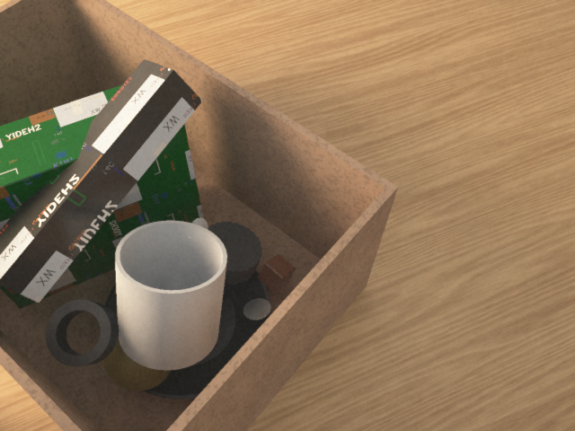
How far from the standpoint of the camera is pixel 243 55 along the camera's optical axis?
71.9 centimetres

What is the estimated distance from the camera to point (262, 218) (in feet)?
1.928

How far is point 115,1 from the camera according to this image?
0.770m

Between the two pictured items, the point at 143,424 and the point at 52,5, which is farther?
the point at 52,5

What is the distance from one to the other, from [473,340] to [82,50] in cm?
49.0

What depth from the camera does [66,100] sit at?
61.9 cm

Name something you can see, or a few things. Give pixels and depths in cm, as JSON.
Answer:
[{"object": "mug", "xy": [170, 314], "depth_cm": 38.5}]

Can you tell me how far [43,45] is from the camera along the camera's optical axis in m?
0.555

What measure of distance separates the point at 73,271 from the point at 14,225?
120 millimetres

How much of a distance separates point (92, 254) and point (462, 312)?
1.149 ft

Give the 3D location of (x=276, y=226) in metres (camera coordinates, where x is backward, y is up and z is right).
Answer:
(-0.582, -0.012, -0.012)

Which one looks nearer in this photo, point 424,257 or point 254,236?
point 254,236

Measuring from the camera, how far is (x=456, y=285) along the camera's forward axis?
555mm

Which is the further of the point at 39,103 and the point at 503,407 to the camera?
the point at 39,103

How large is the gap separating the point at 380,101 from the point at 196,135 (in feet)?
0.795

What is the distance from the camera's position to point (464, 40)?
29.18 inches

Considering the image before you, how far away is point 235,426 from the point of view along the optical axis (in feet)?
1.422

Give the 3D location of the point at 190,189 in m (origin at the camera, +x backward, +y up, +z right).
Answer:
(-0.512, 0.023, -0.087)
